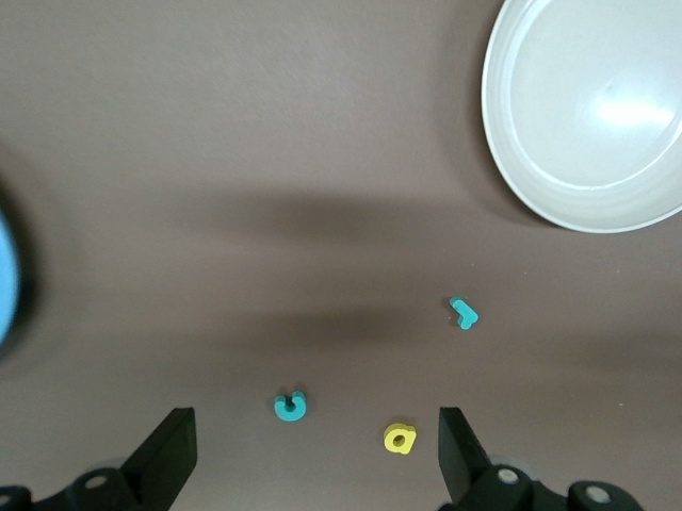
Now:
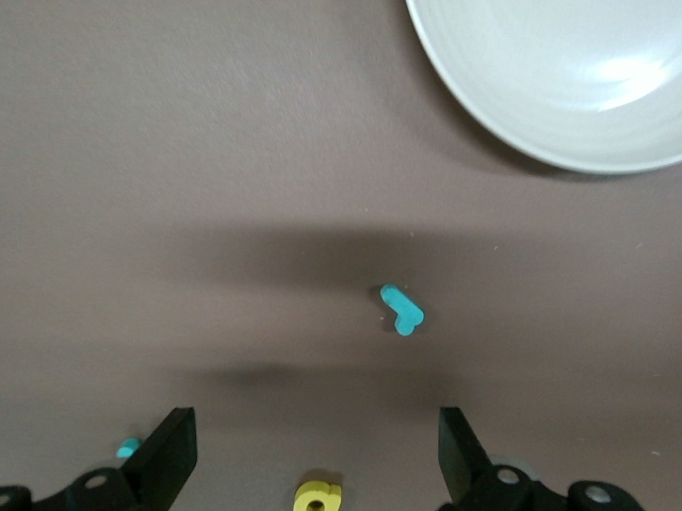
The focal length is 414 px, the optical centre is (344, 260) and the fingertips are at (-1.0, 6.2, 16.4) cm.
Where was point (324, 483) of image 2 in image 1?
[404, 424]
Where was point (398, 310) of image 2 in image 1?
[461, 313]
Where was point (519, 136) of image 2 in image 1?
[533, 201]
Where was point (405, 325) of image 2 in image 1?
[465, 322]
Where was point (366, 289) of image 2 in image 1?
[440, 299]
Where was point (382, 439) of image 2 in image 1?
[443, 395]
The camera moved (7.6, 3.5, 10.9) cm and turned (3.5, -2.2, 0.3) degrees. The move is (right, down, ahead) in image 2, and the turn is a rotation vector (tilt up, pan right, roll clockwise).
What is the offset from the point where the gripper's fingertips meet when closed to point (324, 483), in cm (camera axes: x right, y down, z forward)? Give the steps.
Match in image 1: (404, 424)
Lens distortion: small
Without the rotation = (404, 424) rotated by (-3.5, 2.2, -0.3) degrees = (423, 455)
Disparity in x = 423 - 324 = 99 px
Pixels from centre = 423 - 344 = 79 px
Depth = (focal length * move right - pixels from centre * move ahead) / disparity = (414 * 7.6 - 79 * 10.9) / 99 = (3146.4 - 861.1) / 99 = 2285.3 / 99 = 23.1 cm
Right of the camera ≈ -1.1 cm
Down from the camera ≈ 12.6 cm
Offset = (right, down, depth) - fingertips = (-1.1, 12.6, 23.1) - (-1.0, 6.2, 16.4) = (-0.1, 6.4, 6.7) cm
Between the fingers? no
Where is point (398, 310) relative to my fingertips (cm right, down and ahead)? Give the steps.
Match in image 1: (461, 313)
Lens distortion: small
Without the rotation = (461, 313) rotated by (-3.5, 2.2, -0.3) degrees = (480, 339)
Disparity in x = 480 - 398 = 82 px
Pixels from centre = 480 - 344 = 136 px
Depth = (focal length * move right - pixels from centre * move ahead) / disparity = (414 * 7.6 - 136 * 10.9) / 82 = (3146.4 - 1482.4) / 82 = 1664 / 82 = 20.3 cm
Right of the camera = (x - centre x) * depth / focal length = (398 - 344) * 20.3 / 414 = 2.6 cm
Down from the camera = (y - centre y) * depth / focal length = (310 - 260) * 20.3 / 414 = 2.5 cm
Offset = (right, down, depth) - fingertips = (2.6, 2.5, 20.3) - (-1.0, 6.2, 16.4) = (3.6, -3.7, 3.9) cm
Between the fingers? no
